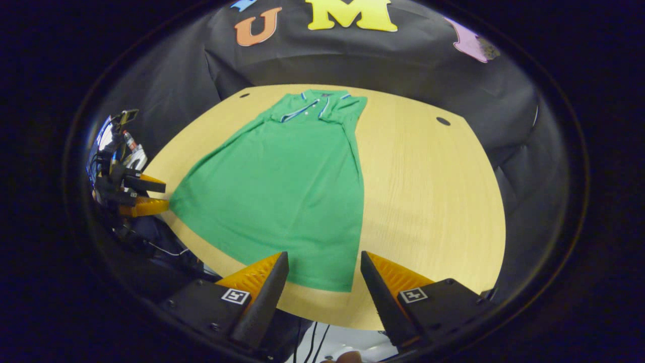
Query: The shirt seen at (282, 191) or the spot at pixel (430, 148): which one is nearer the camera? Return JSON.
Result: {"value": "shirt seen at (282, 191)"}
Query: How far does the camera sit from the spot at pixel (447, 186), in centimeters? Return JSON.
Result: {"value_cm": 23.9}
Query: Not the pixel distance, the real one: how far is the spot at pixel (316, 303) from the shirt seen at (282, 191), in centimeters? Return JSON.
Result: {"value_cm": 19.5}
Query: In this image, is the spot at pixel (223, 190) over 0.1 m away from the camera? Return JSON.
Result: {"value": true}
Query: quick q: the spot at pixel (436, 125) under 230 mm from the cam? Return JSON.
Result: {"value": false}
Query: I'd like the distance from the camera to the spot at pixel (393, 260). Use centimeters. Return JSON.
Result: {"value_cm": 17.7}
